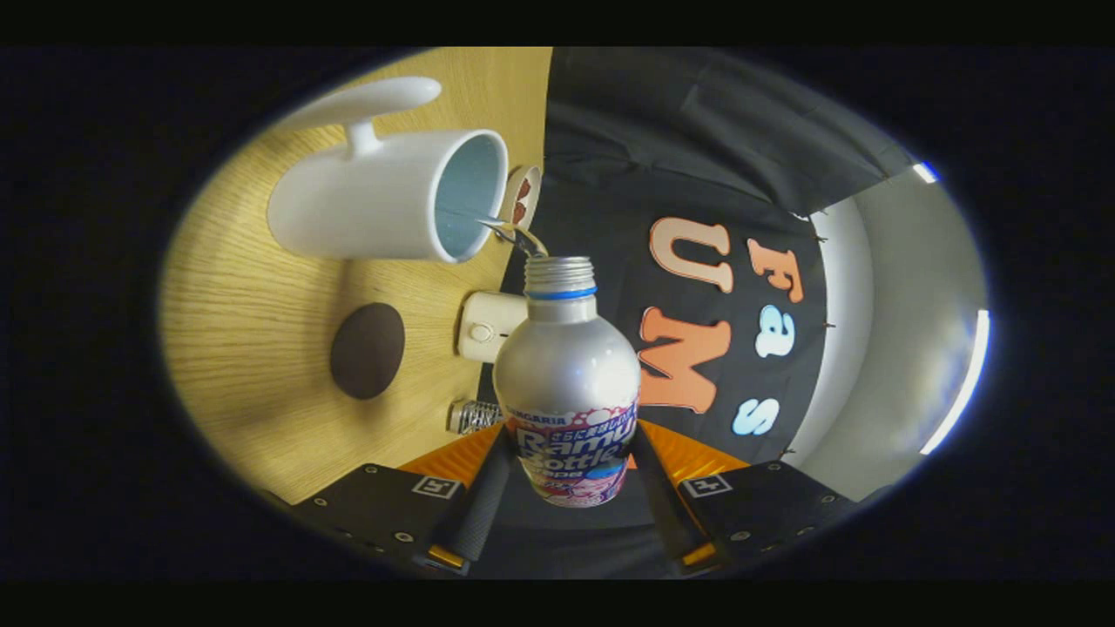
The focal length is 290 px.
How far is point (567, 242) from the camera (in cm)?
75.0
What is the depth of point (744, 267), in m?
0.750
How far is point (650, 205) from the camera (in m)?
0.753
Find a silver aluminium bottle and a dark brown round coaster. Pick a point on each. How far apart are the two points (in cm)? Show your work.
Silver aluminium bottle: pixel (567, 362), depth ~ 10.3 cm
Dark brown round coaster: pixel (369, 340), depth ~ 20.6 cm
Difference across the image ~ 17.1 cm
Depth difference = 20.6 - 10.3 = 10.3 cm
Total distance = sqrt(difference across the image**2 + depth difference**2) = sqrt(17.1**2 + 10.3**2) = 20.0 cm
